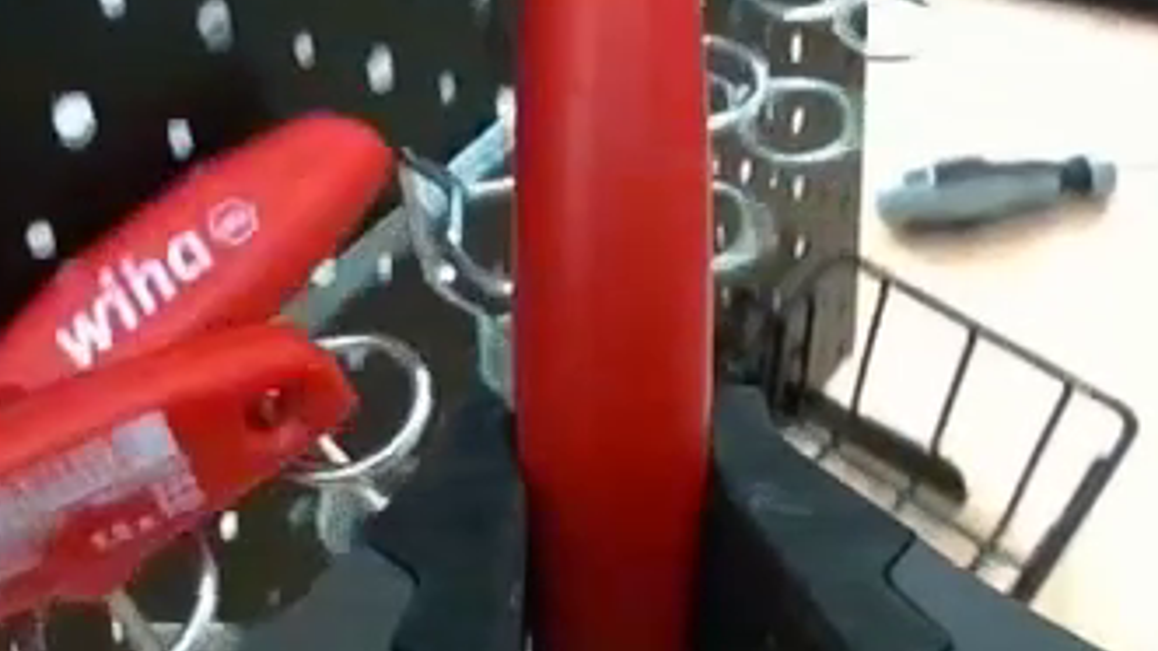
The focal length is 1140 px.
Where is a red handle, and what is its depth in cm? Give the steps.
Pixel: (610, 197)
Edges: (516, 288), (711, 288)
Size in pixels = 711 - 516 = 195 px
Physical size ~ 1.4 cm
Depth = focal length * physical size / size in pixels = 1140 * 1.4 / 195 = 8.2 cm
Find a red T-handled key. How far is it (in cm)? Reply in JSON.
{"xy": [40, 495], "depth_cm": 13.3}
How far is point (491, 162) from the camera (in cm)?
21.4
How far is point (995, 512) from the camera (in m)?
0.400
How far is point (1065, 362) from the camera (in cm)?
43.8
